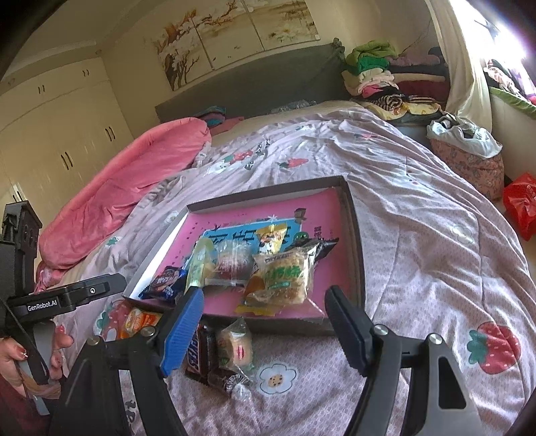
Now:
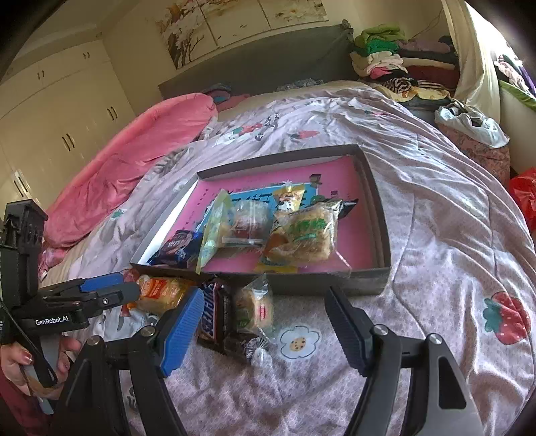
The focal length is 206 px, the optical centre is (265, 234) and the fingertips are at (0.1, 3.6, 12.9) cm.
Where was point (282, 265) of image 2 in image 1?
[261, 307]
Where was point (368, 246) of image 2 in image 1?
[347, 284]
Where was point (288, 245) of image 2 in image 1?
[264, 291]
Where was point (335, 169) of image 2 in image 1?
[320, 203]
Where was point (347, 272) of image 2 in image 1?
[320, 318]
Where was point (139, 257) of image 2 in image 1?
[131, 290]
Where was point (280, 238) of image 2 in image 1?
[260, 281]
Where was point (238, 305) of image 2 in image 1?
[219, 344]
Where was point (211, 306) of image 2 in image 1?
[195, 344]
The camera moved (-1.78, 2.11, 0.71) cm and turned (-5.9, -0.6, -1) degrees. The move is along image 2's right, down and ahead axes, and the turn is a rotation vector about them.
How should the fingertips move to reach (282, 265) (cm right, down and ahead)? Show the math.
Match in image 1: (261, 307)
Lens distortion: small
With the camera's turn undone = (261, 307) rotated by (5.9, 0.6, 1) degrees = (262, 284)
Parallax in x = 262 - 282 = -20 px
Pixels from centre = 262 - 265 = -3 px
Depth = (focal length * move right - pixels from centre * move ahead) / parallax = (206 * (-1.78) - (-3) * 0.71) / (-20) = (-366.68 - (-2.13)) / (-20) = -364.55 / (-20) = 18.2 cm
Right of the camera = (x - centre x) * depth / focal length = (282 - 265) * 18.2 / 206 = 1.5 cm
Down from the camera = (y - centre y) * depth / focal length = (265 - 234) * 18.2 / 206 = 2.7 cm
From the fingertips = (right, down, depth) - fingertips = (1.5, 2.7, 18.2) - (0.1, 3.6, 12.9) = (1.4, -0.9, 5.3) cm
Would closing now pinch that exact spot? no
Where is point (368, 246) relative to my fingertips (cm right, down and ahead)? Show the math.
Match in image 1: (347, 284)
Lens distortion: too large to triangulate
Depth by eye ≈ 18.0 cm
Right of the camera ≈ 9.9 cm
Down from the camera ≈ 1.1 cm
From the fingertips = (right, down, depth) - fingertips = (9.9, 1.1, 18.0) - (0.1, 3.6, 12.9) = (9.8, -2.5, 5.1) cm
Would closing now pinch that exact spot? no
